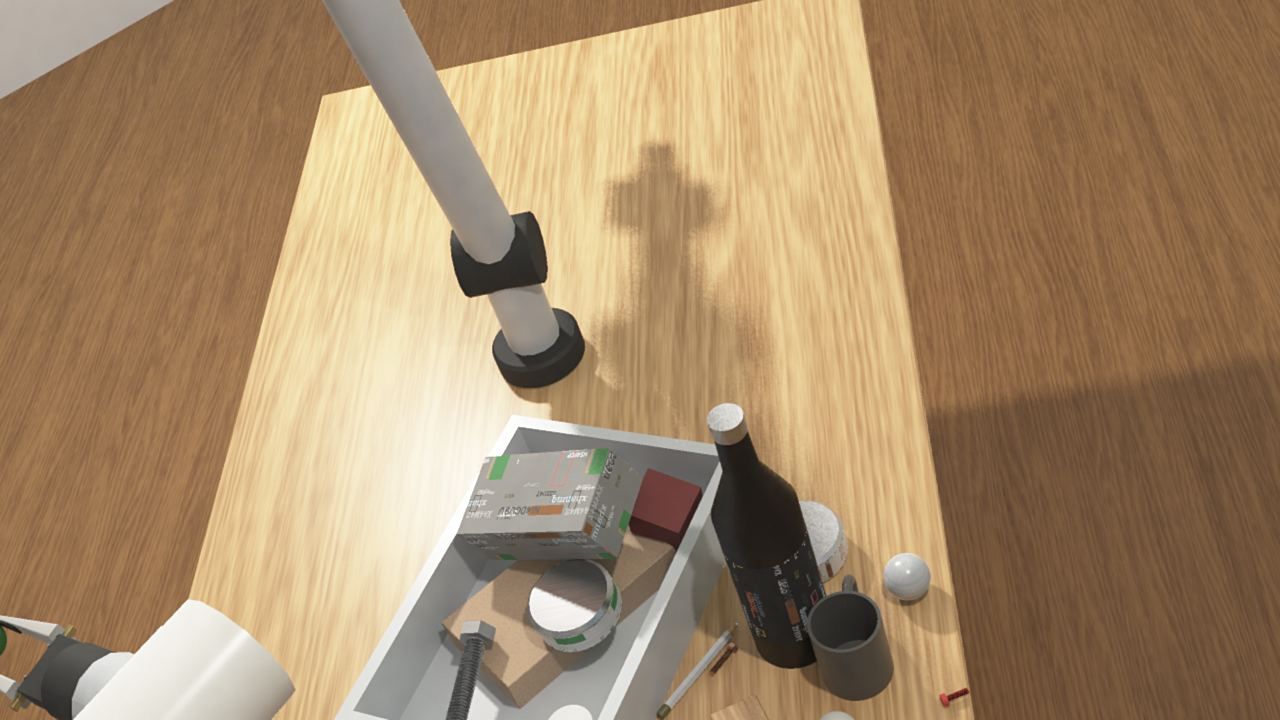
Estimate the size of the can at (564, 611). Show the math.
Actual size ≈ 8.3 cm
Opposite edges: (536, 630), (612, 580)
Size in the image = √((612 − 536)² + (630 − 580)²) = 91 px
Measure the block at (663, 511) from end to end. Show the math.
Actual size ≈ 6.1 cm
Opposite edges: (653, 538), (676, 478)
Size in the image = √((676 − 653)² + (538 − 478)²) = 64 px
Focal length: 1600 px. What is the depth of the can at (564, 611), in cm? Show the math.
Distance from the camera = focal length × actual size ÷ size in the image = 1600 × 8.3 ÷ 91 = 145.9 cm
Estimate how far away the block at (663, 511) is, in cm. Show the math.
Distance from the camera = focal length × actual size ÷ size in the image = 1600 × 6.1 ÷ 64 = 152.5 cm
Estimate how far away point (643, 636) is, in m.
1.433
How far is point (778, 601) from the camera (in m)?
1.388
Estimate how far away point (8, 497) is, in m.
3.103
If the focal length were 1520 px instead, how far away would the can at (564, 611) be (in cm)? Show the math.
Distance from the camera = focal length × actual size ÷ size in the image = 1520 × 8.3 ÷ 91 = 138.6 cm
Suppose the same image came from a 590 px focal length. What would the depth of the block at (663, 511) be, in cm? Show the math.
Distance from the camera = focal length × actual size ÷ size in the image = 590 × 6.1 ÷ 64 = 56.2 cm
